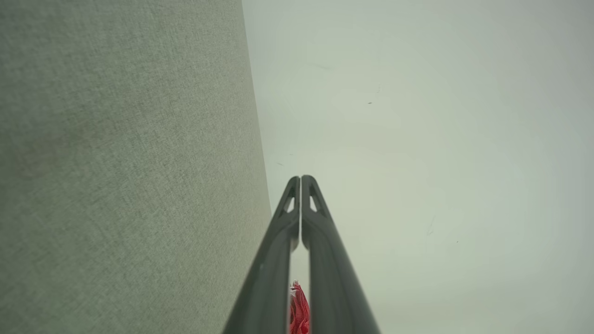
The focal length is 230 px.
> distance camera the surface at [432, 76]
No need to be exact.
~36 cm
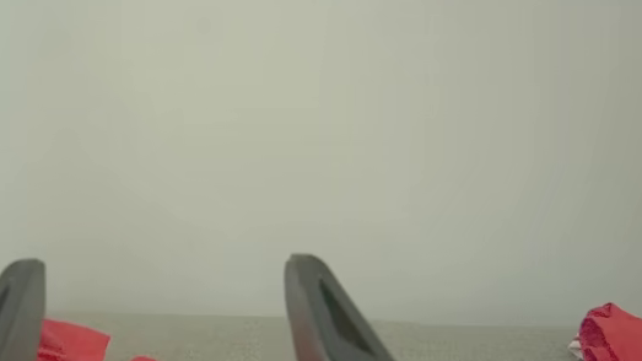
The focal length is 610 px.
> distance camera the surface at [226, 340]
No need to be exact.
~40 cm
